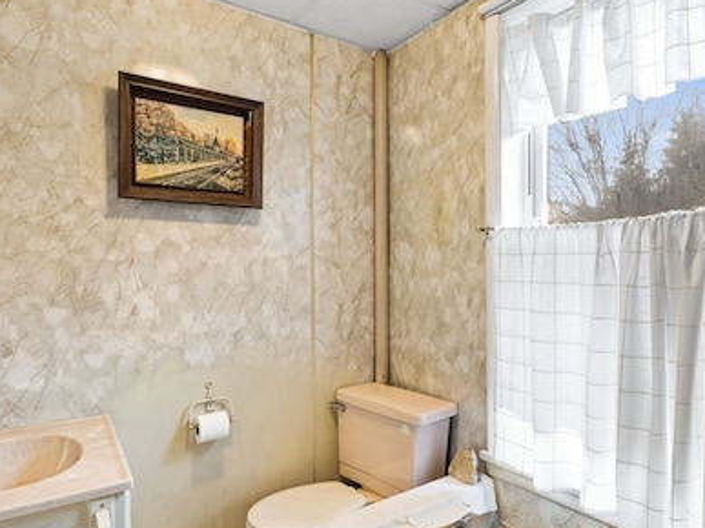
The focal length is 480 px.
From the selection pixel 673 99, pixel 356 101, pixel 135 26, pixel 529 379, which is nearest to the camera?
pixel 673 99

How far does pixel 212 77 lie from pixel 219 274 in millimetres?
790

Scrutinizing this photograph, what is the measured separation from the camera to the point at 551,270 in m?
1.49

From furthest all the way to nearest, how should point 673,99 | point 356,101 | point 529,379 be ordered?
point 356,101
point 529,379
point 673,99

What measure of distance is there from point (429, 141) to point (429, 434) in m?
1.25

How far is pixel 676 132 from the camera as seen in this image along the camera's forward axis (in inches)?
50.9

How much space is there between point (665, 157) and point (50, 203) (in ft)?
6.54

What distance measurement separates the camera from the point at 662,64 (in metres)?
1.24

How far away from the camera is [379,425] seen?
6.65 feet

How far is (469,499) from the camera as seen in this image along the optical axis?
1.64 metres

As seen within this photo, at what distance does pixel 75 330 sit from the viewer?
1.83 m

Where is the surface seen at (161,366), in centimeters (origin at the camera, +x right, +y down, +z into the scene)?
(-71, 40, 196)

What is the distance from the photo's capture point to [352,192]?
2.36 metres

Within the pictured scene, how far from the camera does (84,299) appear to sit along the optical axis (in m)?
1.85

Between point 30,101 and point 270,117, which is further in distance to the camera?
point 270,117

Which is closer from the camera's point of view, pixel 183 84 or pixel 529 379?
pixel 529 379

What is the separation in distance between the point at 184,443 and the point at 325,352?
26.4 inches

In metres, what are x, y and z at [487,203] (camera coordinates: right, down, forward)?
(0.52, -0.23, 1.76)

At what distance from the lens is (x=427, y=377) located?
2115mm

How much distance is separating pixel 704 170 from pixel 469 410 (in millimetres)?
1185

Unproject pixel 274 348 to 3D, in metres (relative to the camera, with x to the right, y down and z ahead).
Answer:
(-0.32, 0.37, 2.17)

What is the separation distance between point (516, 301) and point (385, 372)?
932 millimetres

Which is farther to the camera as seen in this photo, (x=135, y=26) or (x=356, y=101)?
(x=356, y=101)
